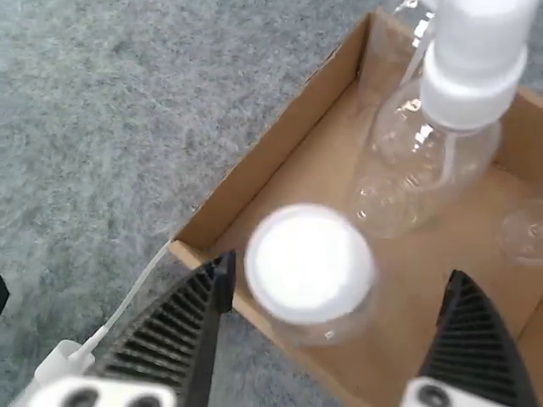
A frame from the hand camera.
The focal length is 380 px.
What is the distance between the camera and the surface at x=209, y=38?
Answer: Maybe 32.5 cm.
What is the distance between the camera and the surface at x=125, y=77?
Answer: Maybe 31.3 cm.
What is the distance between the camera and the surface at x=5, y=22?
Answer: Maybe 33.3 cm.
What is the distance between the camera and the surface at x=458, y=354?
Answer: Maybe 8.8 cm.
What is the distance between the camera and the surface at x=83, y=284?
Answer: Maybe 25.7 cm.
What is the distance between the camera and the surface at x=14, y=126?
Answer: Maybe 29.8 cm.
